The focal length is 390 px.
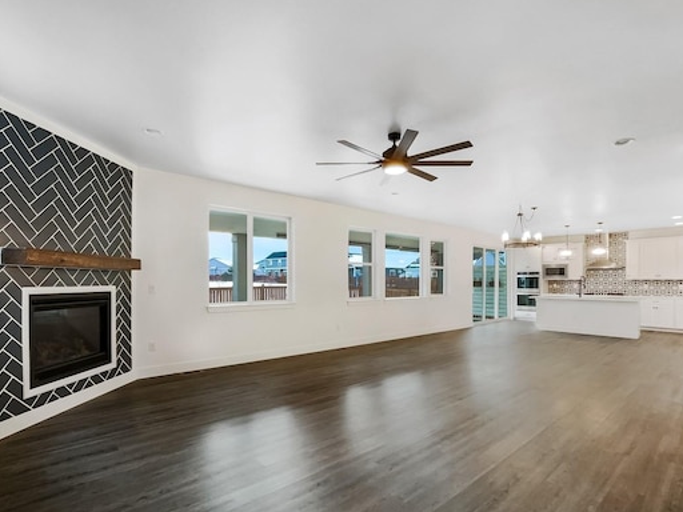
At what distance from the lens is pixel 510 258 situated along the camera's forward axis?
38.6 ft

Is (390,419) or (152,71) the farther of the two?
(390,419)

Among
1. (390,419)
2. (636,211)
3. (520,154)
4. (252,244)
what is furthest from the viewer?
(636,211)

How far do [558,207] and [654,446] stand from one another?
5.02 m

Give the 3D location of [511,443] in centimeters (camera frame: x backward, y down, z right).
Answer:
(-285, 141, 127)

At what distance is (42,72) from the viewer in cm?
264

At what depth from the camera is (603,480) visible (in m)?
2.32

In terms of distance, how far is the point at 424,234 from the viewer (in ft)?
28.7

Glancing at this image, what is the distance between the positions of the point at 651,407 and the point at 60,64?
5571 millimetres

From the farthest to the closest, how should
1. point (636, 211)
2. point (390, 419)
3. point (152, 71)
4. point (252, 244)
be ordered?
point (636, 211), point (252, 244), point (390, 419), point (152, 71)

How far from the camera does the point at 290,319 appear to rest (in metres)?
6.19

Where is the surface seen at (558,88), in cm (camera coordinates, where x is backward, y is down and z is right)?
(-280, -115, 150)

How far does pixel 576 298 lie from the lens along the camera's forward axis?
866 cm

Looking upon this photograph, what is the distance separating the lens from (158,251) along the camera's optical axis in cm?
483

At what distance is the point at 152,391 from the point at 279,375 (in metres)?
1.46

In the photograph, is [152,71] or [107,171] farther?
[107,171]

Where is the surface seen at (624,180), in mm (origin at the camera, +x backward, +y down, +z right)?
(-5236, -976, 3728)

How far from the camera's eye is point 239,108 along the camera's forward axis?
10.4 ft

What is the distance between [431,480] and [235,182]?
4.39 meters

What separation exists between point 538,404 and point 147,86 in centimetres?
431

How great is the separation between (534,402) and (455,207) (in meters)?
4.00

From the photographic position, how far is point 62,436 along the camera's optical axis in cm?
294

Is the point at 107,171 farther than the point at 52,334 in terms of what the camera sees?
Yes
